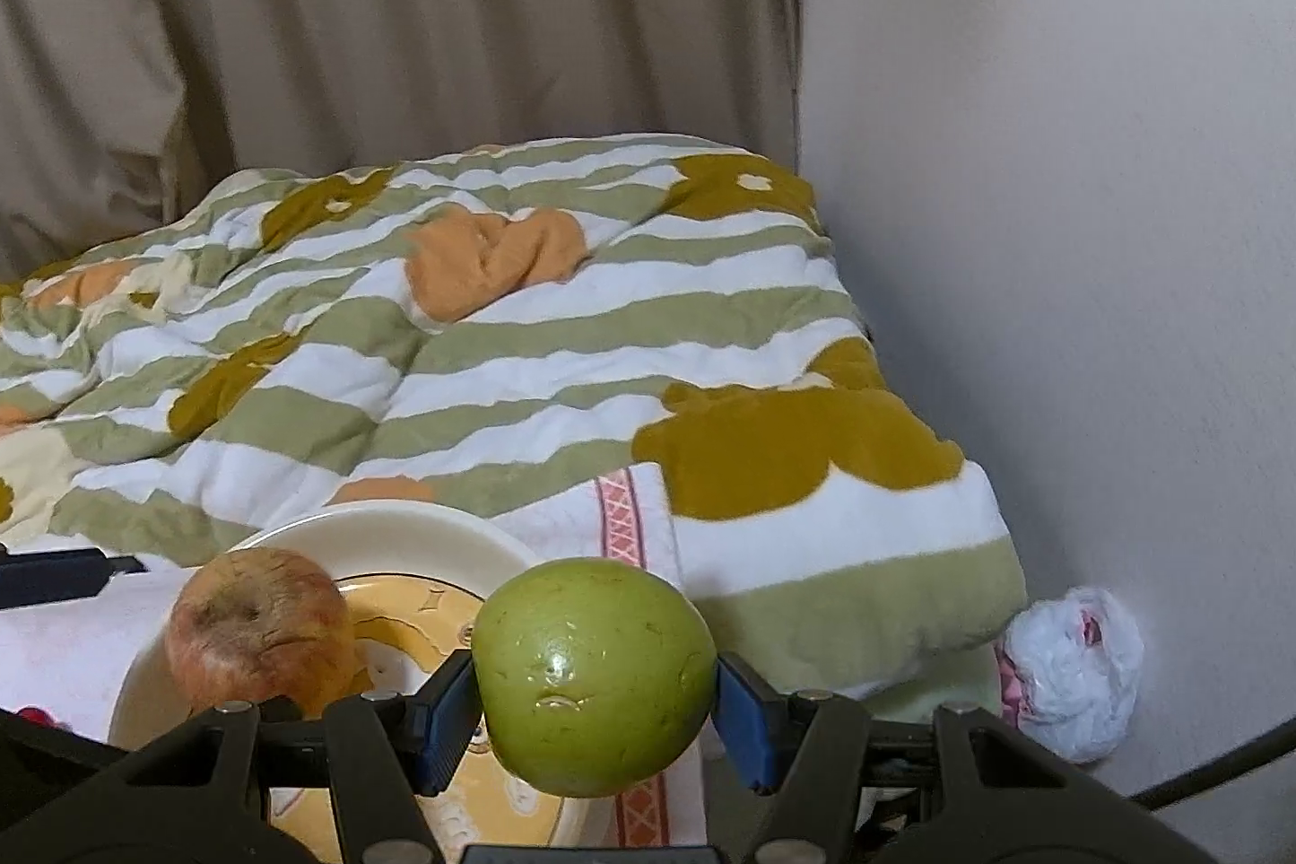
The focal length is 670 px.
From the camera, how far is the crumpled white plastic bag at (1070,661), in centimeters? 47.1 cm.
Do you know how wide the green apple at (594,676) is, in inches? Just about 1.8 in.
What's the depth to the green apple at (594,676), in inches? The depth is 4.6 in.
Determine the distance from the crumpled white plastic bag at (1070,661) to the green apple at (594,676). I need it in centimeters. It's about 56.5 cm.
